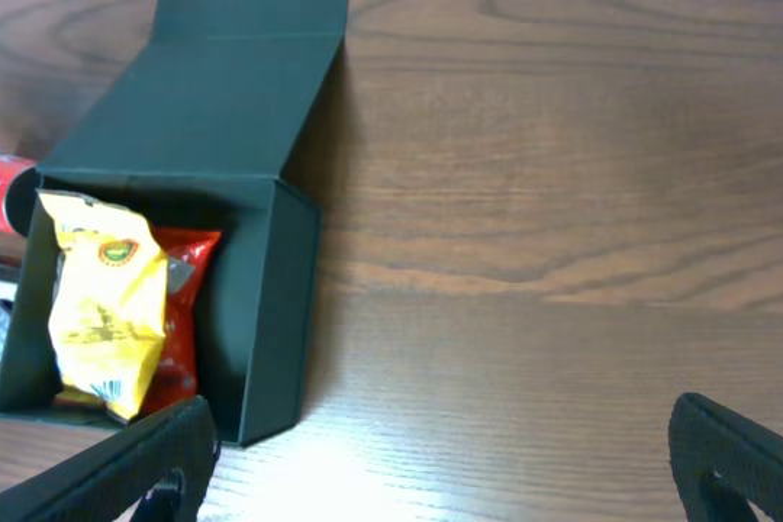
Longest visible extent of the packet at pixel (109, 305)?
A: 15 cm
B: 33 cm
A
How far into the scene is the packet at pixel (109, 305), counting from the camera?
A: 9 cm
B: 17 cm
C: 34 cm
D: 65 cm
C
